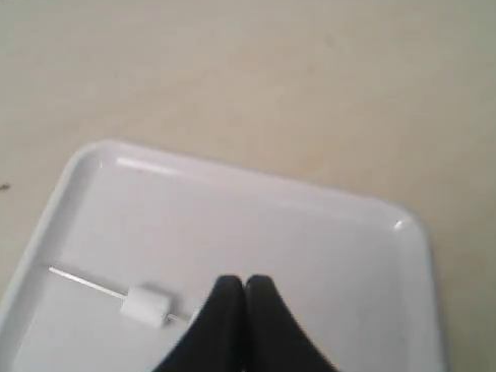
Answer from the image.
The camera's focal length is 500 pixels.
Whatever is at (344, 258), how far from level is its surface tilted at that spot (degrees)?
1 deg
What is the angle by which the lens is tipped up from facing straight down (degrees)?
38 deg
